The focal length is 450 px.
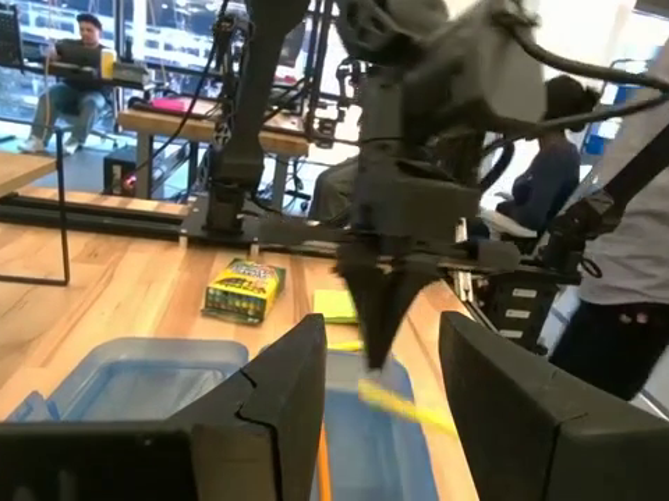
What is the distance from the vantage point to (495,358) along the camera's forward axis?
78mm

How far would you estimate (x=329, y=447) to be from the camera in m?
0.367

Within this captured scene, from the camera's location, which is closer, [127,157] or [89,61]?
[127,157]

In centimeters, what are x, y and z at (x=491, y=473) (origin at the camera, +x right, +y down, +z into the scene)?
(2.7, 3.9, 7.8)

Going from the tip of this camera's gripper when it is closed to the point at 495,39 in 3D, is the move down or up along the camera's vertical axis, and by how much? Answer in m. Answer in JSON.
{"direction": "up", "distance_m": 0.140}

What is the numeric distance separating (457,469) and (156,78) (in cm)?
382.7

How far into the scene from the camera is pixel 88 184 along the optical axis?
3.017 meters

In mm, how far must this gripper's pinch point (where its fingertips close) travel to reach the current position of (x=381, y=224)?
182

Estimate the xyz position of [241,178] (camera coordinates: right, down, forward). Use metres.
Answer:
(-0.139, -0.108, 0.683)

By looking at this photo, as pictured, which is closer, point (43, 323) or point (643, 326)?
point (43, 323)

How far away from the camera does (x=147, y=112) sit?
188.4 centimetres

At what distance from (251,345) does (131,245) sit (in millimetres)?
295

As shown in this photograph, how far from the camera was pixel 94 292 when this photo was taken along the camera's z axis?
52.5 cm

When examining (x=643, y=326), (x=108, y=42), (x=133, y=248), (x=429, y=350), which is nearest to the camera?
(x=429, y=350)

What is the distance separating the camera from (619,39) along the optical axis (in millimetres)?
3832

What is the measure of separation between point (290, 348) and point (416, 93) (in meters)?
0.249

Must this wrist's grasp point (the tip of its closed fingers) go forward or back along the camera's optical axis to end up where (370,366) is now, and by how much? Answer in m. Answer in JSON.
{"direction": "forward", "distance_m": 0.212}

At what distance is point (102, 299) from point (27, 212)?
0.889ft

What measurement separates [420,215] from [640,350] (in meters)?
0.848

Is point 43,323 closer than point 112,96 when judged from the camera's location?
Yes

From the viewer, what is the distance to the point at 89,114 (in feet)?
11.879

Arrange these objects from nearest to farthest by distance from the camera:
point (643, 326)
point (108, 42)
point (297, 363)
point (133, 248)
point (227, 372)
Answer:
point (297, 363), point (227, 372), point (133, 248), point (643, 326), point (108, 42)

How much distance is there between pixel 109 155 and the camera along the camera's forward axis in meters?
2.494

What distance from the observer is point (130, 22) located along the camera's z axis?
11.235 ft

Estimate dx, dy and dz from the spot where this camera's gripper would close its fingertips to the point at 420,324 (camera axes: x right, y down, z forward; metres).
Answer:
(0.102, 0.079, 0.486)

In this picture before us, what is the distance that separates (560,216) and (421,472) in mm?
641

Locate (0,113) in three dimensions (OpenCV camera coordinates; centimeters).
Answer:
(-264.1, -108.6, 358.2)
